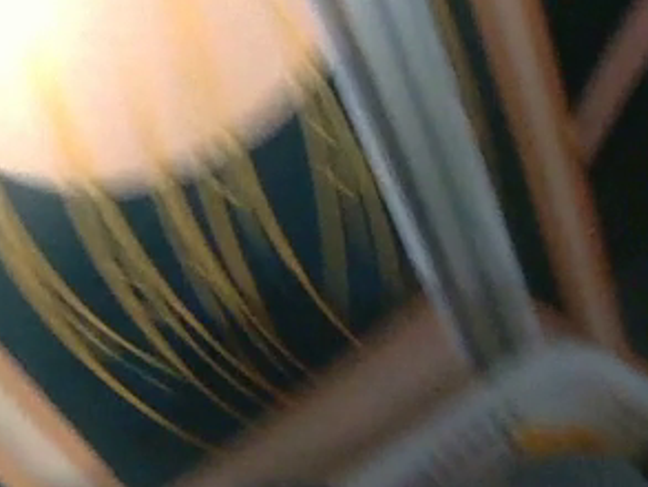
Tell me the distance from the viewpoint to the white basket @ (505, 408). -> Looks like 0.48 m.
what depth is the spot at (113, 12) at -> Close to 0.38 m.
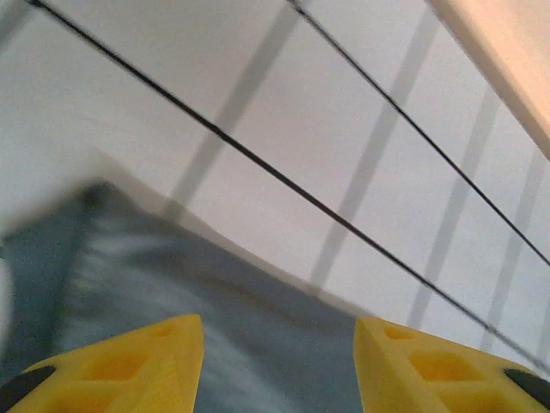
Tell me the distance from the viewpoint to the table @ (301, 129). -> Looks like 0.21 m.
what depth is the spot at (481, 82) at -> Close to 0.31 m.
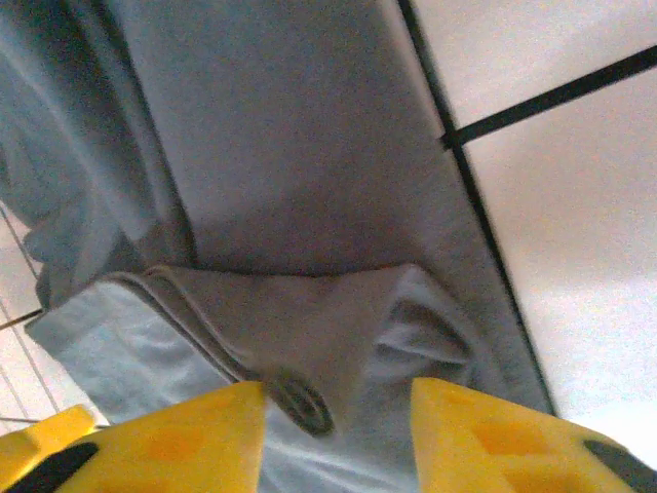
Tell me the distance from the viewpoint to the grey-blue shirt @ (288, 154). -> Looks like 0.13 m.
what depth is the spot at (632, 441) at -> Close to 0.10 m.
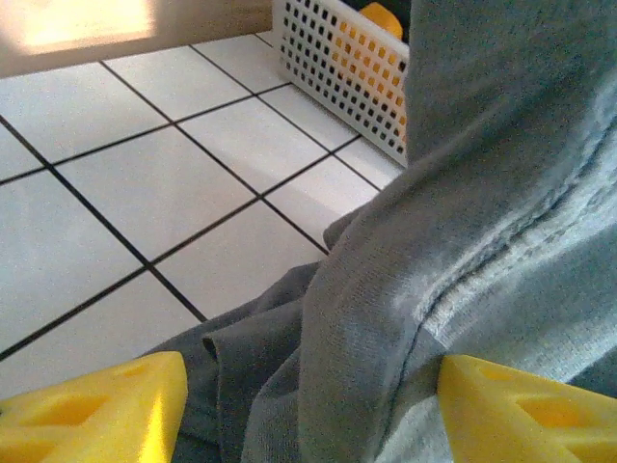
Tell me the distance from the viewpoint to the white slatted basket @ (337, 68). -> Looks like 0.35 m.
what depth is the shirt @ (463, 222) at -> Close to 0.07 m.
